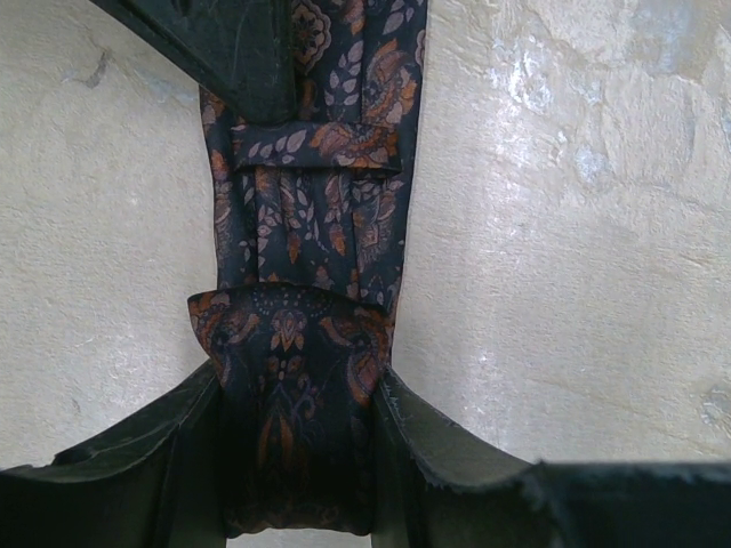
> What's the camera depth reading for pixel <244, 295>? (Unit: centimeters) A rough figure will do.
12cm
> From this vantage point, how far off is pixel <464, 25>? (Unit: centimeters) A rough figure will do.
15cm
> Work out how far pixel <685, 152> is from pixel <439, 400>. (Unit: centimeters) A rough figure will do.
11cm
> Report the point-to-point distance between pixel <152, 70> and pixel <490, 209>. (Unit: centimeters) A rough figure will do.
11cm
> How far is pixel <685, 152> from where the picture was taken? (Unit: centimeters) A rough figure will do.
16cm
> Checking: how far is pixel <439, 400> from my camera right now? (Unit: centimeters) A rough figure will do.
16cm
